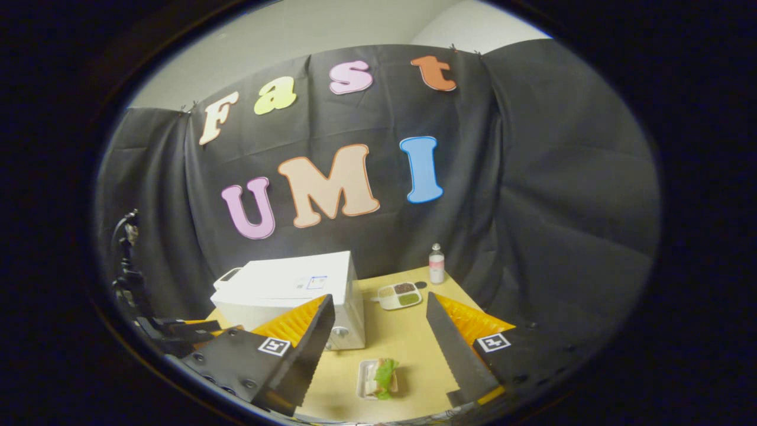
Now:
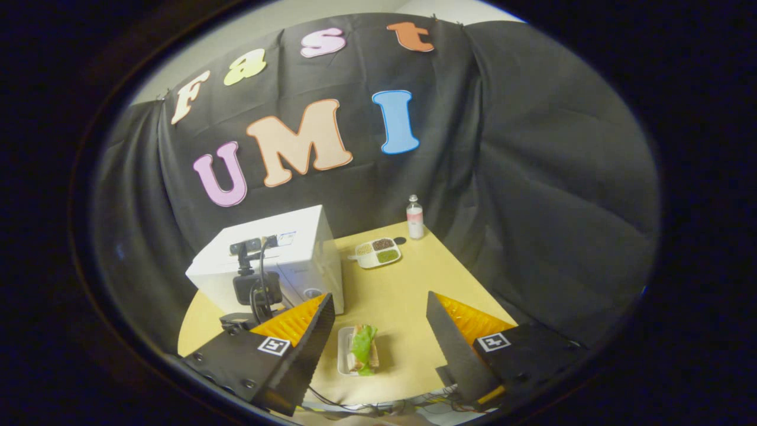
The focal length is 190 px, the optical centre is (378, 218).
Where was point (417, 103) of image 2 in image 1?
[442, 149]
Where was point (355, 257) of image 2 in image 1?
[377, 299]
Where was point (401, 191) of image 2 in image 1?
[424, 238]
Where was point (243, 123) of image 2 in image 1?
[275, 159]
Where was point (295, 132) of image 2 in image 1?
[326, 177]
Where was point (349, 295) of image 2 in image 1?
[370, 332]
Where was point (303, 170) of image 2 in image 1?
[332, 215]
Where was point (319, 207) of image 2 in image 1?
[347, 253]
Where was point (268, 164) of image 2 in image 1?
[298, 206]
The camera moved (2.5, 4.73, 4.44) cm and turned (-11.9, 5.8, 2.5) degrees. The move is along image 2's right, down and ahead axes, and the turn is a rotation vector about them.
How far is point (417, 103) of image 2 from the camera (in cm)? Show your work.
Match in image 1: (442, 149)
Lens distortion: too large to triangulate
Estimated depth ≈ 62.8 cm
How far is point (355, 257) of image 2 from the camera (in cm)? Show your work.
Match in image 1: (377, 299)
Lens distortion: too large to triangulate
Estimated depth ≈ 69.2 cm
